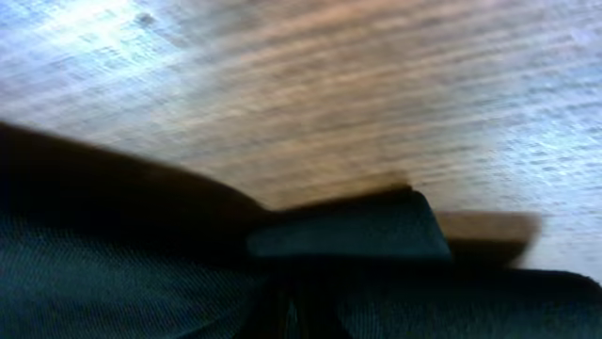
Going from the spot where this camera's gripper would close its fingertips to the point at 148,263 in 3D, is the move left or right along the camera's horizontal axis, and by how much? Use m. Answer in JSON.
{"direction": "left", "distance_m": 0.045}

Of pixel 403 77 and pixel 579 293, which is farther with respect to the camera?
pixel 579 293

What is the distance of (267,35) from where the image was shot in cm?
6.0

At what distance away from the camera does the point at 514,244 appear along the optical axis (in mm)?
88

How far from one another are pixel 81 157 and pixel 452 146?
0.097 m

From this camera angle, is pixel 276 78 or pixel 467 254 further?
pixel 467 254

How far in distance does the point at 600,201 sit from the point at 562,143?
2.3cm

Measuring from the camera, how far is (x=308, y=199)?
85mm

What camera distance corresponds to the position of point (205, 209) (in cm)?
9.2

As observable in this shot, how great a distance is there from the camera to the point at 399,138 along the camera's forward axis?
0.071m

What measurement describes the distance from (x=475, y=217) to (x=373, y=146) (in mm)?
37

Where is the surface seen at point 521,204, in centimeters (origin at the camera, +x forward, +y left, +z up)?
(7.9, -5.9, -1.0)

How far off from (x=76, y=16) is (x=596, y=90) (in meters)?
0.106

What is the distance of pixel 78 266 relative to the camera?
0.297ft

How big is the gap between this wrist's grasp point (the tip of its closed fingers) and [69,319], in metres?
0.079

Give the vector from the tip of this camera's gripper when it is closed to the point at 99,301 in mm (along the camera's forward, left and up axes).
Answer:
(3, 64, -8)

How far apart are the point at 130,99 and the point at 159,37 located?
0.059ft

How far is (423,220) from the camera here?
0.270 feet

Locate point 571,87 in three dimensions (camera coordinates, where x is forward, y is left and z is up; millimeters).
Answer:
(61, -55, 16)

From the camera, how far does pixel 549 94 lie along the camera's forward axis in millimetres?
62

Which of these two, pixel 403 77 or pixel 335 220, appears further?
pixel 335 220

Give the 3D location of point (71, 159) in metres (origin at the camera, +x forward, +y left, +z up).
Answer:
(0.085, 0.064, 0.003)

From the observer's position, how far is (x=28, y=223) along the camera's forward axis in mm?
86
